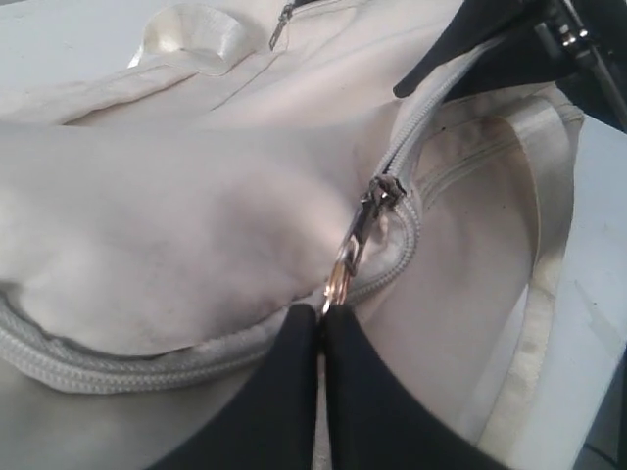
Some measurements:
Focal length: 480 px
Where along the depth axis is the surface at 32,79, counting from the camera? 47.8 cm
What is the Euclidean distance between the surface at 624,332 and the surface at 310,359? 37.1 cm
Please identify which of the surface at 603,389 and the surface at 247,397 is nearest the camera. the surface at 247,397
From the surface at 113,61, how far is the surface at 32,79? 8.2 cm
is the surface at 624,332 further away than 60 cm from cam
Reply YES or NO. NO
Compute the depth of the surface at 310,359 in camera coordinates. 9.0 cm
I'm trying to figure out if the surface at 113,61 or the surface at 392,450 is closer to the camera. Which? the surface at 392,450
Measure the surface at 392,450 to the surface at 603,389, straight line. 34.1 cm
